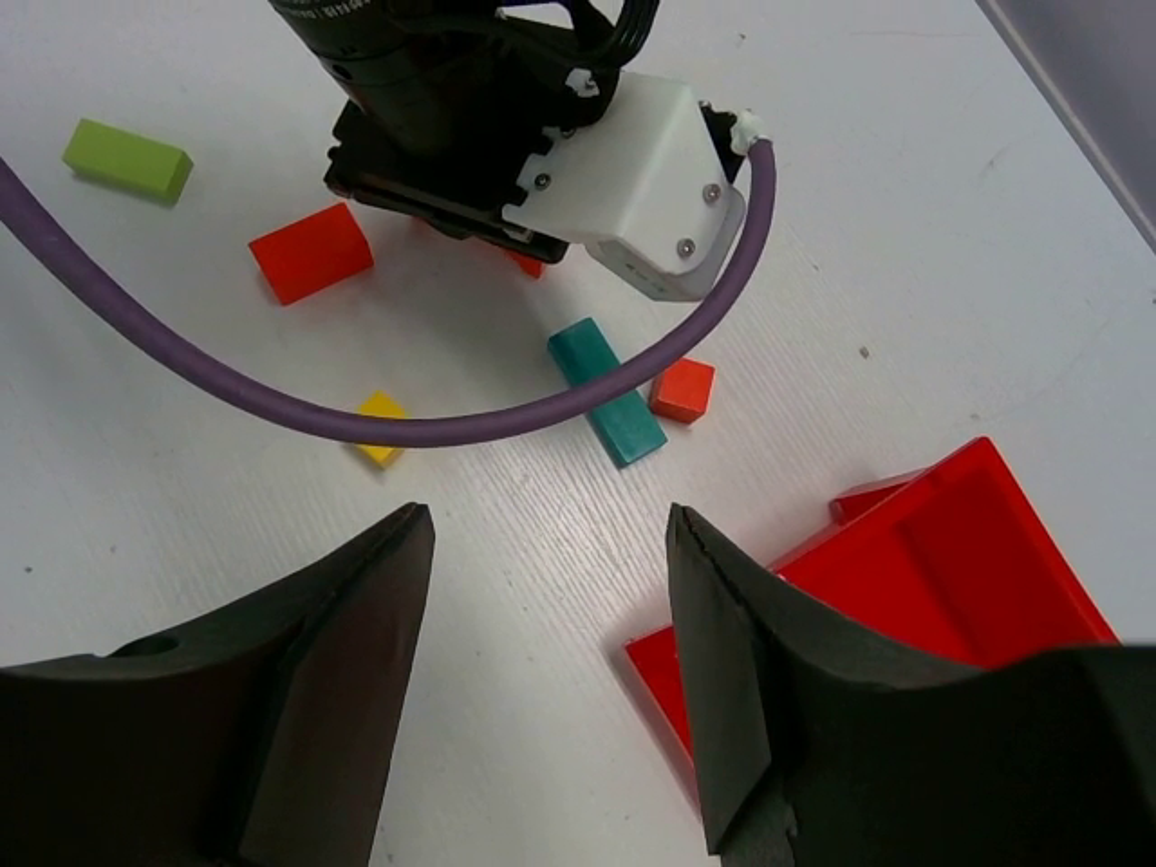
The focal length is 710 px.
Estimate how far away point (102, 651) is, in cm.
30.6
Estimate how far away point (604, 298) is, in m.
0.376
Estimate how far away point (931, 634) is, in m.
0.364
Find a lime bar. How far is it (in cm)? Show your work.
Position in the image: (105, 154)
Edge pixels: (119, 186), (136, 135)
Apparent span = √((136 - 119)² + (186 - 135)²) = 54 px
Physical span ≈ 2.7 cm
Distance = focal length · physical span / apparent span = 710 · 2.7 / 54 = 35.5 cm
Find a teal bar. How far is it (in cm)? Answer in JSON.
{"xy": [624, 423], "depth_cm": 35.0}
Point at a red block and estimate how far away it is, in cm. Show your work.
Position in the image: (318, 251)
Edge pixels: (264, 275), (360, 232)
Apparent span = √((360 - 264)² + (275 - 232)²) = 105 px
Physical span ≈ 4.8 cm
Distance = focal length · physical span / apparent span = 710 · 4.8 / 105 = 32.5 cm
